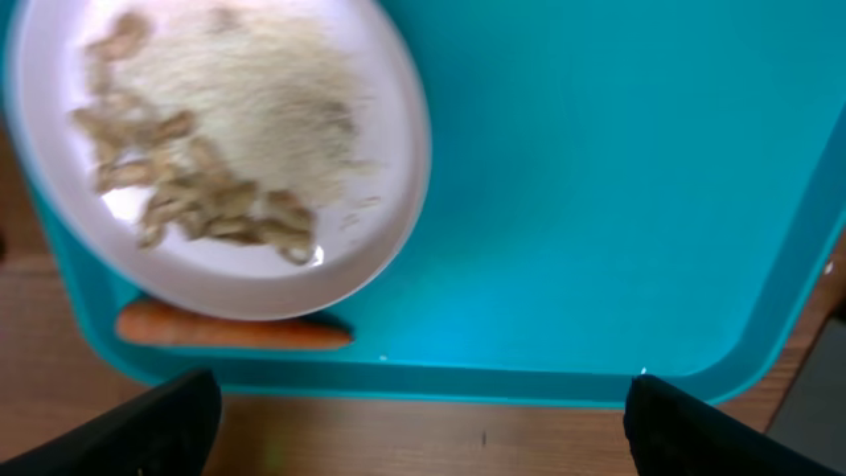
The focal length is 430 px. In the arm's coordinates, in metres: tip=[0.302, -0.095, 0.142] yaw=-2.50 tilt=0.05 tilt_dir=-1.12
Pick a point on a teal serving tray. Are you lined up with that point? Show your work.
Teal serving tray: pixel (612, 258)
Going straight down, the gripper lands at: (420, 206)
Offset right in the image ~ 0.110 m
Offset up in the image ~ -0.037 m
Image right, in the arm's axes = (cos(yaw), sin(yaw)) = (cos(-2.50), sin(-2.50)) = (-0.801, -0.598)
Image up, in the arm's axes = (-sin(yaw), cos(yaw)) = (0.598, -0.801)
Move = offset right * image right + offset up * image up = 0.110 * (-0.801, -0.598) + (-0.037) * (0.598, -0.801) = (-0.110, -0.036) m
Goal = tip + move = (0.302, -0.095) + (-0.110, -0.036) = (0.192, -0.131) m
Length of the move = sqrt((-0.110)**2 + (-0.036)**2) = 0.116 m
Lined up (within 0.02 m)? 0.116 >= 0.02, so no
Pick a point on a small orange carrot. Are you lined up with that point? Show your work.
Small orange carrot: pixel (153, 324)
Going straight down, the gripper lands at: (420, 206)
Offset right in the image ~ -0.144 m
Offset up in the image ~ -0.066 m
Image right, in the arm's axes = (cos(yaw), sin(yaw)) = (cos(-2.50), sin(-2.50)) = (-0.801, -0.598)
Image up, in the arm's axes = (-sin(yaw), cos(yaw)) = (0.598, -0.801)
Move = offset right * image right + offset up * image up = -0.144 * (-0.801, -0.598) + (-0.066) * (0.598, -0.801) = (0.076, 0.139) m
Goal = tip + move = (0.302, -0.095) + (0.076, 0.139) = (0.378, 0.044) m
Length of the move = sqrt(0.076**2 + 0.139**2) = 0.158 m
Lined up (within 0.02 m)? 0.158 >= 0.02, so no
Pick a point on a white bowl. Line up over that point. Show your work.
White bowl: pixel (221, 279)
Going straight down, the gripper lands at: (420, 206)
Offset right in the image ~ -0.110 m
Offset up in the image ~ -0.047 m
Image right, in the arm's axes = (cos(yaw), sin(yaw)) = (cos(-2.50), sin(-2.50)) = (-0.801, -0.598)
Image up, in the arm's axes = (-sin(yaw), cos(yaw)) = (0.598, -0.801)
Move = offset right * image right + offset up * image up = -0.110 * (-0.801, -0.598) + (-0.047) * (0.598, -0.801) = (0.060, 0.103) m
Goal = tip + move = (0.302, -0.095) + (0.060, 0.103) = (0.362, 0.008) m
Length of the move = sqrt(0.060**2 + 0.103**2) = 0.119 m
Already lined up (within 0.02 m)? 0.119 >= 0.02, so no
